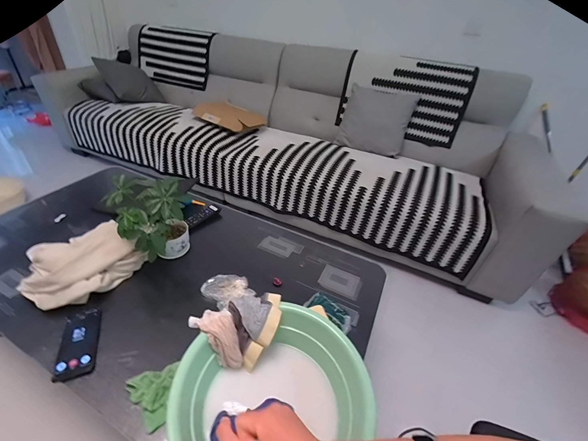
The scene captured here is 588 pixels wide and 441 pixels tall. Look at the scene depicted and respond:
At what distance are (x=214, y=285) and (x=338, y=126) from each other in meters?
1.40

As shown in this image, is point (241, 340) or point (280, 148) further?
point (280, 148)

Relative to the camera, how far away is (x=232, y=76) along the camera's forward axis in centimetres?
192.4

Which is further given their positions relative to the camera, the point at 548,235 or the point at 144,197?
the point at 548,235

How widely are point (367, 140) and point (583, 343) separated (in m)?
1.47

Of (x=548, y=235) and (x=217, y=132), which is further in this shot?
(x=217, y=132)

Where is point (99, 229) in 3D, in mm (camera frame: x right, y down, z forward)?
(-592, 27, 839)

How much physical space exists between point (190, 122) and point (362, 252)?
1338mm

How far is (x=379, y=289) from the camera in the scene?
0.87m

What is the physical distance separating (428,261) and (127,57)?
2572mm

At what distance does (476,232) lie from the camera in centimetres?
139.1

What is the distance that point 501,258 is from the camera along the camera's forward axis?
1285mm

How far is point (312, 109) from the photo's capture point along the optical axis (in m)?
1.82

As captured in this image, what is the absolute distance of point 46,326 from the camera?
689mm

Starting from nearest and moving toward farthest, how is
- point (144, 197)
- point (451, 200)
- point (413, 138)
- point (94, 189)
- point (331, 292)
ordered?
1. point (144, 197)
2. point (331, 292)
3. point (94, 189)
4. point (451, 200)
5. point (413, 138)

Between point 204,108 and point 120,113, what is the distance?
60.8 cm

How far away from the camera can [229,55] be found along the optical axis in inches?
72.44

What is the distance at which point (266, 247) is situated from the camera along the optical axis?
3.141 ft

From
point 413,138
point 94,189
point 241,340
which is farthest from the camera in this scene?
point 413,138

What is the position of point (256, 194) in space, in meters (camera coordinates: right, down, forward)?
(-0.215, -0.151, 1.623)

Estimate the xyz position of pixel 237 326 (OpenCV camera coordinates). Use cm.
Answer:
(-12.0, 22.4, 60.5)

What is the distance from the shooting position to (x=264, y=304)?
62.3 centimetres

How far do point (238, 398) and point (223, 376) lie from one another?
0.05 m
